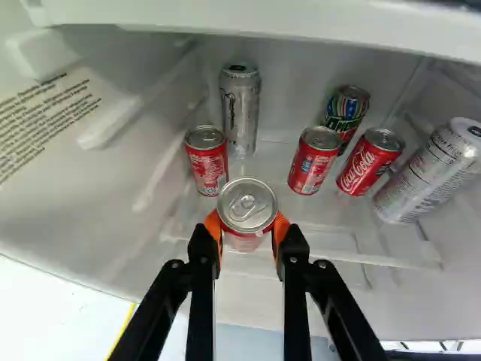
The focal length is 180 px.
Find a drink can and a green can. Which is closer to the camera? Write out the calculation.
Drink can: at (246, 205), depth ≈ 14.5 cm
Green can: at (348, 108), depth ≈ 29.6 cm
Comparison: 14.5 < 29.6
Closer: drink can
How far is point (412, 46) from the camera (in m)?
0.078
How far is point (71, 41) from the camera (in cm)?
10.7
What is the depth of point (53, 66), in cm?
10.0
